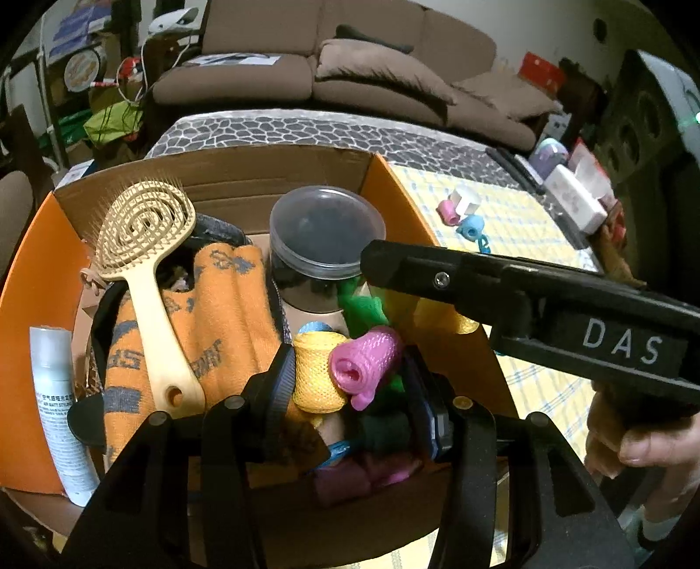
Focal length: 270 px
Relative to the camera, the orange towel near (228, 323) sits at a depth of 11.6 centimeters.
In this photo, of the brown sofa near (324, 87) and the beige hairbrush near (143, 244), the one closer to the camera is the beige hairbrush.
Between the dark lidded jar near (326, 236) and the yellow roll near (316, 372), the one that comes first in depth is the yellow roll.
Of pixel (537, 370) and pixel (265, 117), nearest the camera position is pixel (537, 370).
The image puts pixel (349, 486) at a depth of 12.7 centimeters.
The camera depth at pixel (262, 91) is 72.0 centimeters.
Pixel (438, 87) and the dark lidded jar near (326, 236) sit about 99.3 centimeters from each other.
